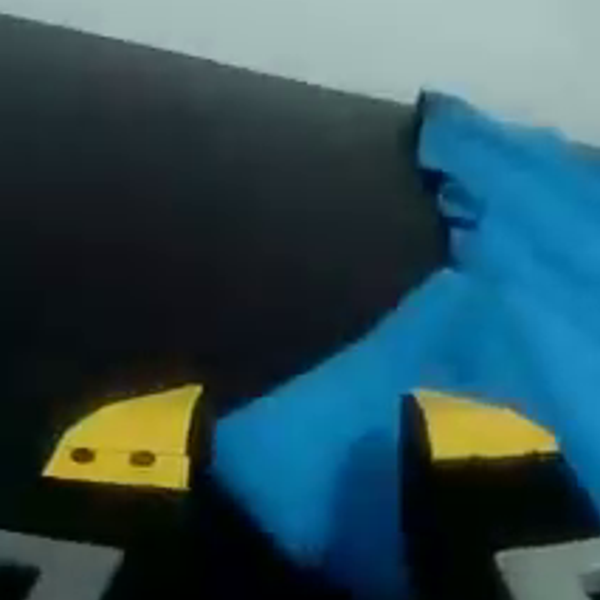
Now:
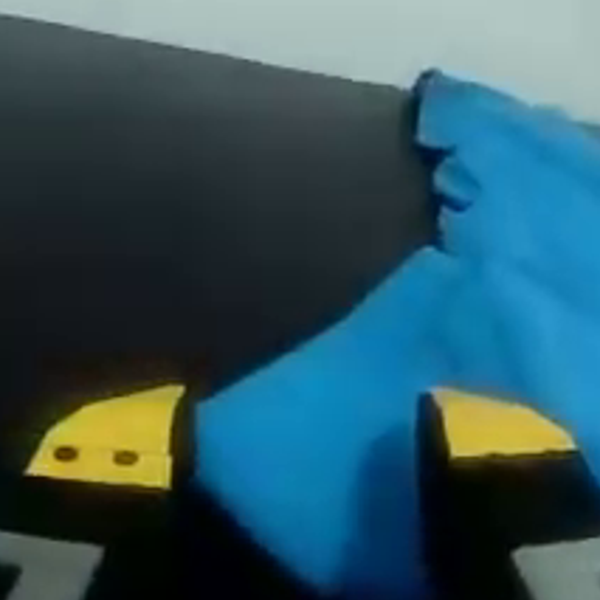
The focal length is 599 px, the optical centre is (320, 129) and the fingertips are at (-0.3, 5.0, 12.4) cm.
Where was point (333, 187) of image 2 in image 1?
[338, 202]
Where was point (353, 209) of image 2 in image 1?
[364, 228]
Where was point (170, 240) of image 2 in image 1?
[187, 253]
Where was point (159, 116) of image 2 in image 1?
[168, 126]
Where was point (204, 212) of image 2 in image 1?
[217, 225]
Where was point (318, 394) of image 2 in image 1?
[340, 410]
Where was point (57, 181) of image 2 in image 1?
[74, 189]
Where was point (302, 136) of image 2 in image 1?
[305, 150]
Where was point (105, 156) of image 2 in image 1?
[119, 164]
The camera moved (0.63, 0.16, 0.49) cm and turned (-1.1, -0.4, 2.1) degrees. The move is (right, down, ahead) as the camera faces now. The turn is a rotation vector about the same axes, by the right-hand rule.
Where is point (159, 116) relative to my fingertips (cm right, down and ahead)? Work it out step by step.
Same point in image 1: (168, 126)
Lens distortion: too large to triangulate
Depth by eye ≈ 33.4 cm
Right of the camera ≈ -9.3 cm
Down from the camera ≈ -0.7 cm
From the fingertips = (right, down, depth) − fingertips = (-9.3, -0.7, 33.4) − (-0.3, 5.0, 12.4) = (-9.0, -5.7, 21.0) cm
Between the fingers? no
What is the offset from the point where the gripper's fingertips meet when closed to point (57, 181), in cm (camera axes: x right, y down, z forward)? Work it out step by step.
Same point in image 1: (74, 189)
Lens distortion: too large to triangulate
Depth by eye ≈ 22.2 cm
Right of the camera ≈ -10.5 cm
Down from the camera ≈ 2.1 cm
From the fingertips = (right, down, depth) − fingertips = (-10.5, 2.1, 22.2) − (-0.3, 5.0, 12.4) = (-10.2, -2.9, 9.8) cm
Between the fingers? no
